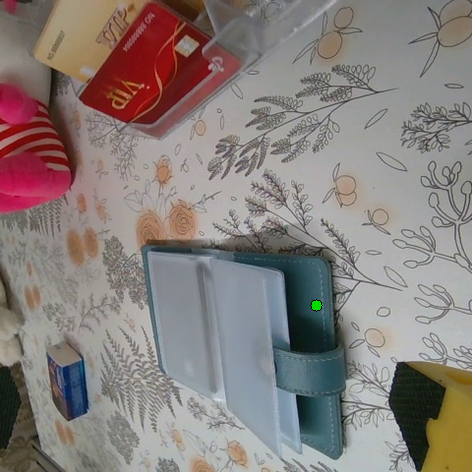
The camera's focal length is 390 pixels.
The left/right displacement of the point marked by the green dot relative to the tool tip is 0.054 meters right.
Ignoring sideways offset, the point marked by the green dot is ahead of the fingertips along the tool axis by 0.081 meters.
